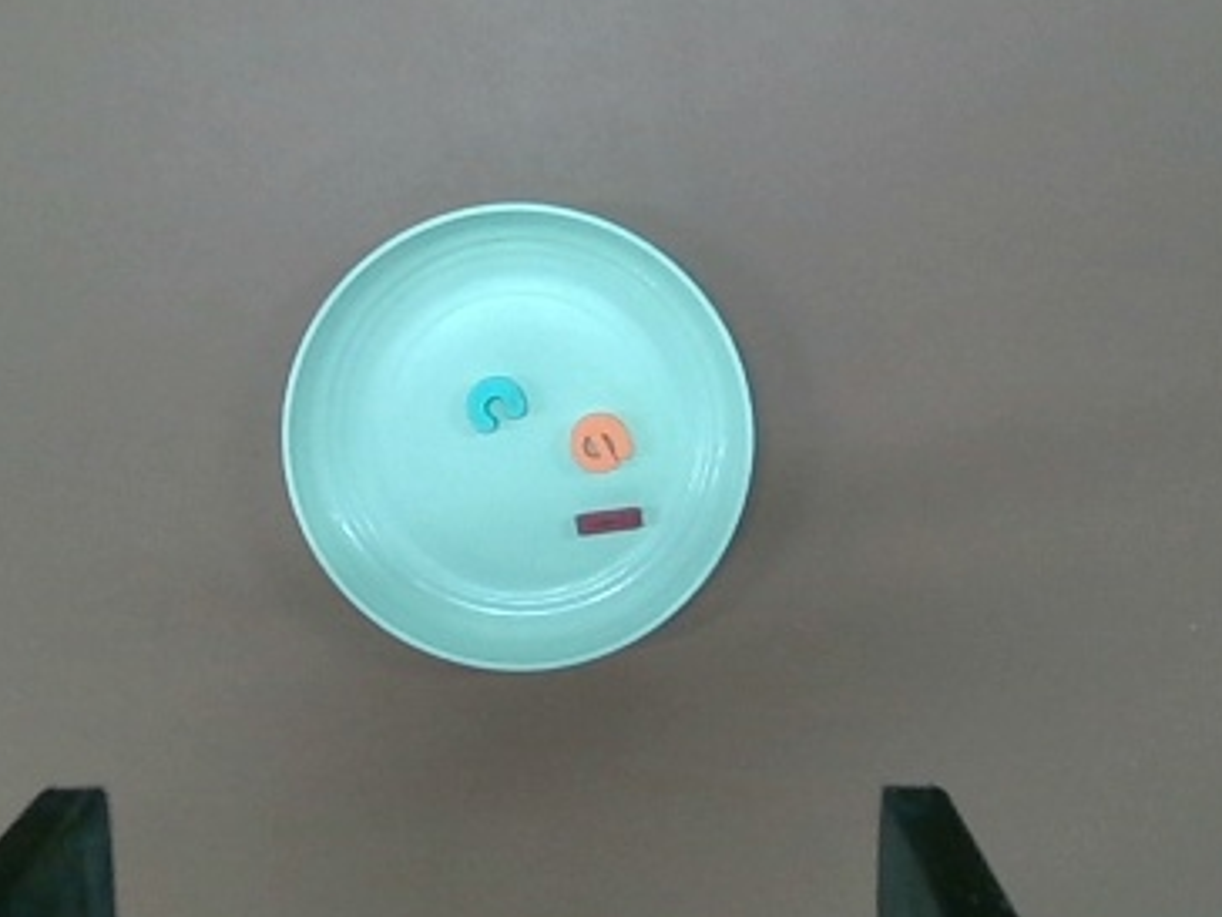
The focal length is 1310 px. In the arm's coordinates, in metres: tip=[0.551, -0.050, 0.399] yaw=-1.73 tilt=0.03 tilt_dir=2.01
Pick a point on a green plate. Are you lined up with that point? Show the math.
Green plate: at (515, 384)
Going straight down, the gripper lands at: (579, 373)
Offset right in the image ~ -0.028 m
Offset up in the image ~ -0.004 m
Image right, in the arm's axes = (cos(yaw), sin(yaw)) = (cos(-1.73), sin(-1.73)) = (-0.159, -0.987)
Image up, in the arm's axes = (-sin(yaw), cos(yaw)) = (0.987, -0.159)
Move = offset right * image right + offset up * image up = -0.028 * (-0.159, -0.987) + (-0.004) * (0.987, -0.159) = (0.001, 0.028) m
New position = tip + move = (0.551, -0.050) + (0.001, 0.028) = (0.552, -0.022) m
Distance to move = sqrt(0.001**2 + 0.028**2) = 0.028 m
Lined up (within 0.02 m)? 0.028 >= 0.02, so no
